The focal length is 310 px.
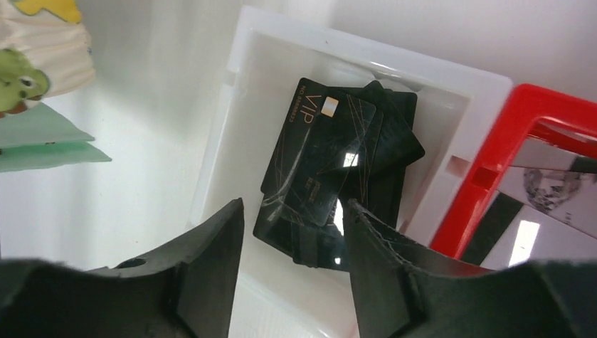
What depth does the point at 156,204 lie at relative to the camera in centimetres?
30.1

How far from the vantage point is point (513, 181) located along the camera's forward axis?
0.159 meters

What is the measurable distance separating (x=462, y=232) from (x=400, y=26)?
133 mm

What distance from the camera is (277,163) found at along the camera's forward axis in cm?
21.3

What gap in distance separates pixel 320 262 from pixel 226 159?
0.098 metres

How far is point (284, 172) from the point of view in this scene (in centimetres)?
21.2

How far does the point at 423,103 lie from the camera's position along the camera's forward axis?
0.580ft

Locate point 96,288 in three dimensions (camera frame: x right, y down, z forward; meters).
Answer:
(-0.029, 0.017, 0.044)

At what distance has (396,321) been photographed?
0.072 meters

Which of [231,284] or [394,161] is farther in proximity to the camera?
[394,161]

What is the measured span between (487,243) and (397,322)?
123 mm

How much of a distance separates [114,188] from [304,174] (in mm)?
234

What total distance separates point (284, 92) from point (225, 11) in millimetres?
101

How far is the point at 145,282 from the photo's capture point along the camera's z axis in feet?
0.173

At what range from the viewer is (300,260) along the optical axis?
21.9cm

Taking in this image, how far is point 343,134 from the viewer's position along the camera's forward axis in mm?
192

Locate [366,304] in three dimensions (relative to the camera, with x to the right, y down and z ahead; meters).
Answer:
(0.023, 0.046, 0.104)

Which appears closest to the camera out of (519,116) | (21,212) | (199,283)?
(199,283)

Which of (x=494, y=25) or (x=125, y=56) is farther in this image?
(x=125, y=56)

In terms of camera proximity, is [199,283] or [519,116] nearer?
[199,283]

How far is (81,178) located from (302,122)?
0.292 m

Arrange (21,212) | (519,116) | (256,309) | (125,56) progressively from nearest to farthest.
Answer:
1. (519,116)
2. (256,309)
3. (125,56)
4. (21,212)

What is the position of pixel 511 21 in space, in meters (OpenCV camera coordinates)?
(0.115, -0.080, 0.166)
